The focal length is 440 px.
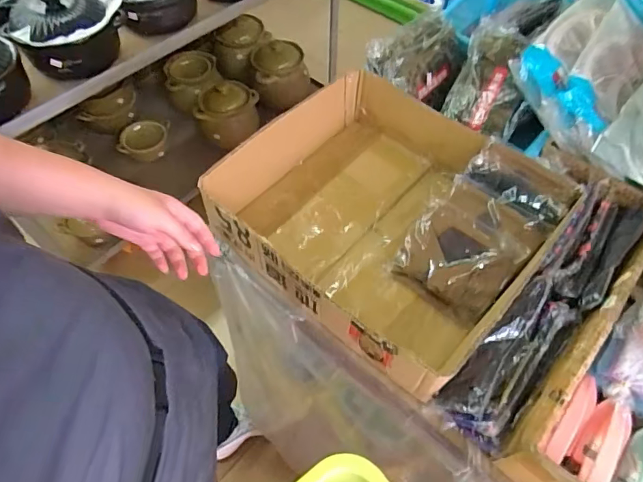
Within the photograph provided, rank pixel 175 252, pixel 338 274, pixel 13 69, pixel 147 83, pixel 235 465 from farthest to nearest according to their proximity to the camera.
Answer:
pixel 147 83 > pixel 235 465 > pixel 13 69 > pixel 338 274 > pixel 175 252

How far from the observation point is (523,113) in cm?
91.1

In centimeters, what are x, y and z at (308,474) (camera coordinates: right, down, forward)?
(-1.7, 32.0, 60.9)

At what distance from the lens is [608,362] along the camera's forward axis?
24.92 inches

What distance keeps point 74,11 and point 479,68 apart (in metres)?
0.972

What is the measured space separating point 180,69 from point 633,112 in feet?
5.451

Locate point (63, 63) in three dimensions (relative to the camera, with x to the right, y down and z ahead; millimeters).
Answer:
(-615, -422, 1057)

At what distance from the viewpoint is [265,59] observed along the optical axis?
176.5 cm

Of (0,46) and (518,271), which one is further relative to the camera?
(0,46)

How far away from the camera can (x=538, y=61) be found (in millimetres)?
820

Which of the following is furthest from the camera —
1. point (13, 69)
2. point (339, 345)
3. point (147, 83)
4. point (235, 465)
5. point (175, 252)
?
point (147, 83)

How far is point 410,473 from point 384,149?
2.588ft

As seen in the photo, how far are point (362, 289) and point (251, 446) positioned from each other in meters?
0.796

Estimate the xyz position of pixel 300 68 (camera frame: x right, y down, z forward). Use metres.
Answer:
(-0.084, -0.692, 1.778)

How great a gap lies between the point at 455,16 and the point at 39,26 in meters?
1.052

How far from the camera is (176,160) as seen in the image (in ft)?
5.658

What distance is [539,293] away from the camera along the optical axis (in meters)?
0.655

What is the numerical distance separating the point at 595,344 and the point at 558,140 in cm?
37.8

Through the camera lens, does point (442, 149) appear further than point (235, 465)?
No

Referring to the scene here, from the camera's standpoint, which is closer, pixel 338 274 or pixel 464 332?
pixel 464 332

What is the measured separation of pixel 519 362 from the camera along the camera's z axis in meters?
0.619

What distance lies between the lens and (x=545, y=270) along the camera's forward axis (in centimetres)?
67.4

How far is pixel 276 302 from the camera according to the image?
745mm
